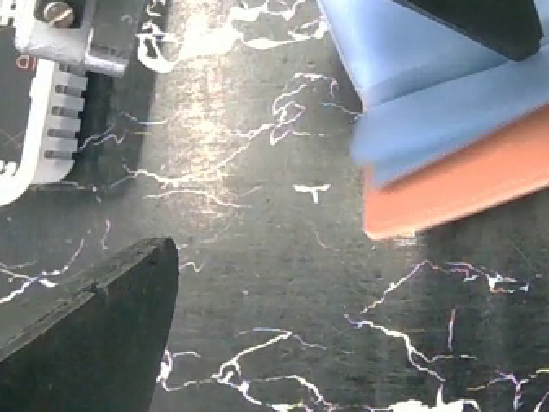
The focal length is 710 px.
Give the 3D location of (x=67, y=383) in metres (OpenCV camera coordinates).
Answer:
(-0.029, 0.025, 0.107)

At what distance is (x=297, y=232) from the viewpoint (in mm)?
309

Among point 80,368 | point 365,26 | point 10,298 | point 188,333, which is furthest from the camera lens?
point 10,298

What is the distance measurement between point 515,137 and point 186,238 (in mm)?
169

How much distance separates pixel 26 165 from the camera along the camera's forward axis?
0.31m

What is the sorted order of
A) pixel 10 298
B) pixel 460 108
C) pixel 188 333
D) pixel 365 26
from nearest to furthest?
pixel 460 108 → pixel 365 26 → pixel 188 333 → pixel 10 298

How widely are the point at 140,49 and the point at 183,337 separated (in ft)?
0.44

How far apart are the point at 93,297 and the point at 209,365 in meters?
0.22

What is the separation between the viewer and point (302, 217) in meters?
0.31

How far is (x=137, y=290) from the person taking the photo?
134 mm

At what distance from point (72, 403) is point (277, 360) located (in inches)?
8.25

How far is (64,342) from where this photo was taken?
10.6cm

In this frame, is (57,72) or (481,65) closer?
(481,65)

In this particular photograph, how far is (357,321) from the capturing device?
29.9 cm

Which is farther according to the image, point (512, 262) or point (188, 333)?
point (188, 333)

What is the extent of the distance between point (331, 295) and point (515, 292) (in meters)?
0.08

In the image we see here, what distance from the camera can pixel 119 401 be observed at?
12.6 cm

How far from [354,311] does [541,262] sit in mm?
81

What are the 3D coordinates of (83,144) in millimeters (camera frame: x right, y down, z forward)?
(-87, -29, 348)

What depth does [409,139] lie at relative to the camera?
0.738ft

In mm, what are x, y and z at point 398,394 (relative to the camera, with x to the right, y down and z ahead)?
(52, 79, 293)

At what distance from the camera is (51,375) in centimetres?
10.3

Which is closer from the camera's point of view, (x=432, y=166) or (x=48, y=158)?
(x=432, y=166)
